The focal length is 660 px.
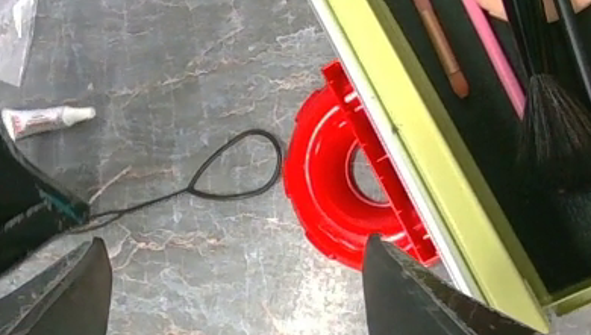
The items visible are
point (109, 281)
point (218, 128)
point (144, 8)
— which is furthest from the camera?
point (144, 8)

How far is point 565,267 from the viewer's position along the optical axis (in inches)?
9.75

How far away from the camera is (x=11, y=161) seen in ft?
0.936

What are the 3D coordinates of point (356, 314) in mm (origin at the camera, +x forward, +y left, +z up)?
(296, -27, -66)

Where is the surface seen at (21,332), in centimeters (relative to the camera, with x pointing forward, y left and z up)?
(8.8, 3.8, -2.3)

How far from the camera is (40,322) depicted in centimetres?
9.3

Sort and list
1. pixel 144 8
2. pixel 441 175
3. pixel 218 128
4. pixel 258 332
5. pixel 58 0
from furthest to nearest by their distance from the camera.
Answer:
pixel 58 0 → pixel 144 8 → pixel 218 128 → pixel 258 332 → pixel 441 175

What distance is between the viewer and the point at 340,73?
0.293m

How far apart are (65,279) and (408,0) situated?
0.694 ft

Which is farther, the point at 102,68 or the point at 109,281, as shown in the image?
the point at 102,68

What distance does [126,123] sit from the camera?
1.168 feet

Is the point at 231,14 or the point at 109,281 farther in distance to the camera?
the point at 231,14

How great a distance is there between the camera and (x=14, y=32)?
396 mm

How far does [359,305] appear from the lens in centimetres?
29.6

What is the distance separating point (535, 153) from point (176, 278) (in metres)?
0.188

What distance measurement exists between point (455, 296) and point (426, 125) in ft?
0.365

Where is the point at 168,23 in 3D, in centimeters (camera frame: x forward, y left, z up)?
(35.3, 6.9, 7.8)

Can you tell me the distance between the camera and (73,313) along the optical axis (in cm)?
11.2

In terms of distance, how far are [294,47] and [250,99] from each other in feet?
0.109

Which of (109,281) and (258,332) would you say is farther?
(258,332)

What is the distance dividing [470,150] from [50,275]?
19.0cm

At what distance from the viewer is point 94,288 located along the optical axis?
5.05 inches

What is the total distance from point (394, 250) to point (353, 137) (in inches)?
6.71
